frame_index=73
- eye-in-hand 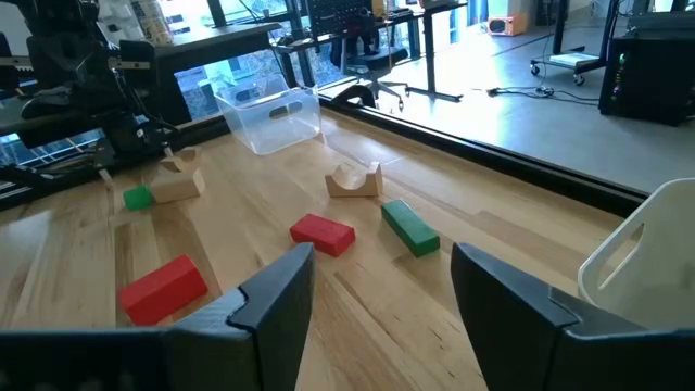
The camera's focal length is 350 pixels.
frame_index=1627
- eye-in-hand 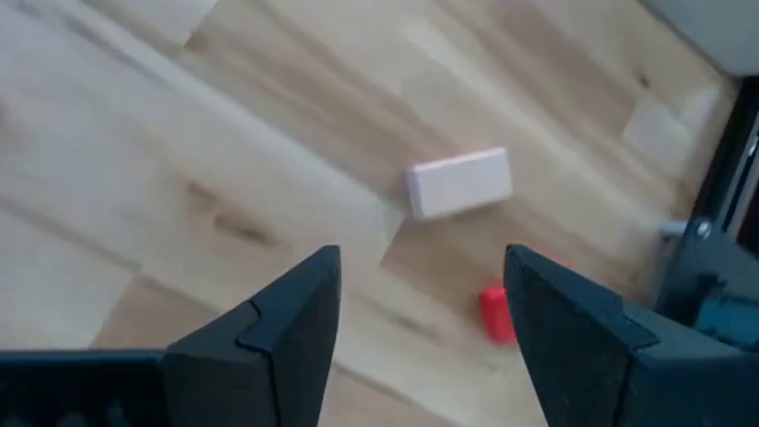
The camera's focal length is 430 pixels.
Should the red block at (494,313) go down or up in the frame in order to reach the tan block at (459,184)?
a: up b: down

a

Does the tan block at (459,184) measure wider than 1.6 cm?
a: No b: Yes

b

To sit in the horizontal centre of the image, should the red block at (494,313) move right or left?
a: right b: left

b

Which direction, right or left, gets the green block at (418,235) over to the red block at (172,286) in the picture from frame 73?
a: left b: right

a

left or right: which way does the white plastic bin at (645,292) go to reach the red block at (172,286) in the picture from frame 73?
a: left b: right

a

